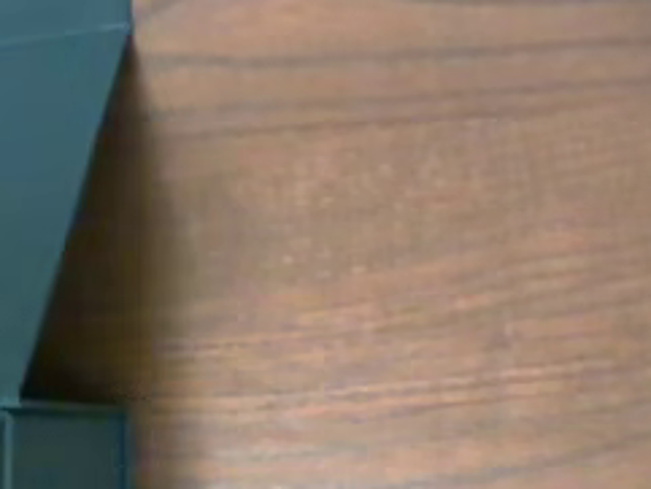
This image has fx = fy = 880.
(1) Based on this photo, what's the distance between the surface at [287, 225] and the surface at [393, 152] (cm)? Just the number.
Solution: 5.3
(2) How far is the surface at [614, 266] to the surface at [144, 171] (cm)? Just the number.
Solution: 20.0
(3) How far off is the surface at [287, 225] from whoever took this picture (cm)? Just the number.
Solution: 36.5
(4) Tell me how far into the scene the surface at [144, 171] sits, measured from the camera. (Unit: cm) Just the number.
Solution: 38.5
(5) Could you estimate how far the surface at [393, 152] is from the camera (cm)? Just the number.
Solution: 36.0
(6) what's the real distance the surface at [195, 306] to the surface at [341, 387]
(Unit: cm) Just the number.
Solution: 7.0
